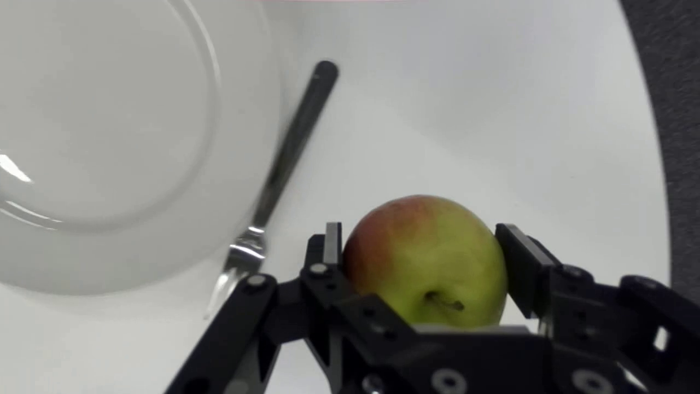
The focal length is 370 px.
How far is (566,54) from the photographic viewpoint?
245 mm

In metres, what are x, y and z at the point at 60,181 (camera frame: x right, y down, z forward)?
(-0.185, -0.010, 0.245)

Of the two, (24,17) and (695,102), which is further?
(695,102)

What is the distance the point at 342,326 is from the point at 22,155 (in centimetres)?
26.0

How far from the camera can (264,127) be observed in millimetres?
241

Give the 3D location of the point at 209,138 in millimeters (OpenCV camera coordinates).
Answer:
(-87, -37, 241)

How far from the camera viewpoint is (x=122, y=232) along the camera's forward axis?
248mm

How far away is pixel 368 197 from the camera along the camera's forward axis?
0.263m

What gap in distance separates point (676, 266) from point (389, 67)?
49.91 inches

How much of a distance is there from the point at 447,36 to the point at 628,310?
0.620 feet

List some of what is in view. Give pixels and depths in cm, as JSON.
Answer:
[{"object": "fork", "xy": [274, 186], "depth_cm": 25.4}]

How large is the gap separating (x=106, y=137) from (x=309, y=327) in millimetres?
204

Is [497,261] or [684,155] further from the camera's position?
[684,155]

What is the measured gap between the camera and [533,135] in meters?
0.257

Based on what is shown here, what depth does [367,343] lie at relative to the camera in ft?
0.267

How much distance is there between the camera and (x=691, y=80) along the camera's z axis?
96.4 centimetres

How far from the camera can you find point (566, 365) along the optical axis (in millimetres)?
74

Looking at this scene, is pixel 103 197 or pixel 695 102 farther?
pixel 695 102
